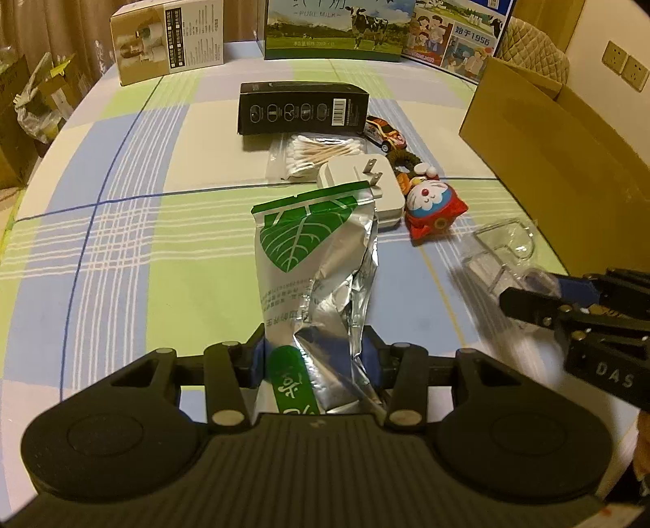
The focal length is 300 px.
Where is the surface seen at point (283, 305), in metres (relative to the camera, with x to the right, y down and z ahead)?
(-0.014, 0.019, 0.124)

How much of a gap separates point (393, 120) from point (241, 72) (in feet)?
0.816

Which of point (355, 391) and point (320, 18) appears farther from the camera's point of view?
point (320, 18)

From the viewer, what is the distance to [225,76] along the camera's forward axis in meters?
0.390

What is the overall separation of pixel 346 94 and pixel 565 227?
26.8 cm

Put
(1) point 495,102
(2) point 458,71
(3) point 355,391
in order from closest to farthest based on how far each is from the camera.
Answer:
(3) point 355,391 < (1) point 495,102 < (2) point 458,71

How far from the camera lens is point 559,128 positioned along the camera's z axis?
0.212 metres

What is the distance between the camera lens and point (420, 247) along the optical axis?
245mm

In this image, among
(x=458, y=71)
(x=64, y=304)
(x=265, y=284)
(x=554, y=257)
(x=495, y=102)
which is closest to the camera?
(x=265, y=284)

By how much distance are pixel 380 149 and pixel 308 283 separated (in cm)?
24.5

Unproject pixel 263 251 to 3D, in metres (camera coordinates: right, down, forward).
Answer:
(-0.026, -0.004, 0.143)

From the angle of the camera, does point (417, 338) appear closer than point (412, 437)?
No

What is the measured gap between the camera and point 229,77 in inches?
15.28

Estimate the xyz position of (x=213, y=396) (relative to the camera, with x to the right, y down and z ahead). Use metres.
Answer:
(-0.026, 0.034, 0.067)

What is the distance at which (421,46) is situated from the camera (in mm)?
499

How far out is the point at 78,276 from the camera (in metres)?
0.191

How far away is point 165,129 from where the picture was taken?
303mm

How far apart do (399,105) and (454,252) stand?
0.260 metres

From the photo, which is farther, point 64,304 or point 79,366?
point 64,304

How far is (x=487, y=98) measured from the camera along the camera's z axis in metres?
0.293

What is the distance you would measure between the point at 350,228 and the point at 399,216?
0.117 metres

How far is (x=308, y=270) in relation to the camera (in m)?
0.129

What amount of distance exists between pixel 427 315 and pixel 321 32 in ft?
1.596
